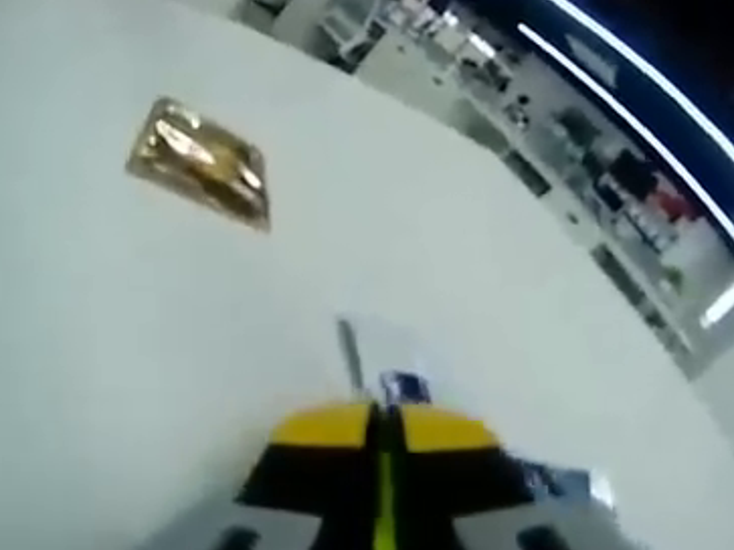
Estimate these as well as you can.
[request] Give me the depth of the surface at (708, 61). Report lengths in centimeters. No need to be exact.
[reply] Approximately 249 centimeters.
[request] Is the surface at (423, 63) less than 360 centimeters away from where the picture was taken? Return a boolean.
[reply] True
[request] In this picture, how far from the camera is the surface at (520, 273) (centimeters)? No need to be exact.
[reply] 38 centimeters from the camera.
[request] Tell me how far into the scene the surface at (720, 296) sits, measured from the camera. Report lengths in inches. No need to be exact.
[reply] Its depth is about 144 inches.
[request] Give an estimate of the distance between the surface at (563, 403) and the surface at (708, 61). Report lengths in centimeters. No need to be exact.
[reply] It comes to 414 centimeters.
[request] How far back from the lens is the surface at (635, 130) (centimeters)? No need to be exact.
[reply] 401 centimeters, roughly.
